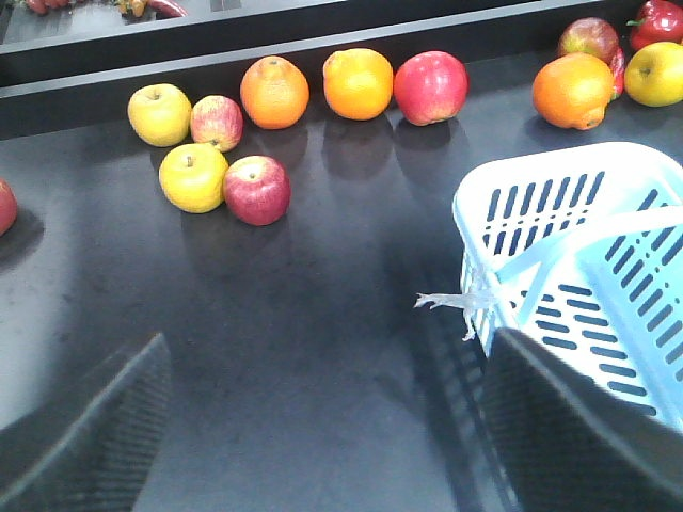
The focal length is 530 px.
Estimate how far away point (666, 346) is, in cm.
48.0
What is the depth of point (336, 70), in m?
0.678
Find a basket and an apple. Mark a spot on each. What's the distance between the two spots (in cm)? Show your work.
Basket: at (572, 232), depth ~ 31.2 cm
Apple: at (257, 191), depth ~ 58.4 cm
Offset in the image plane ~ 22.5 cm
Depth offset = 58.4 - 31.2 = 27.2 cm
Straight-line distance = sqrt(offset in the image plane**2 + depth offset**2) = sqrt(22.5**2 + 27.2**2) = 35.3 cm
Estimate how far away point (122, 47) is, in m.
0.791
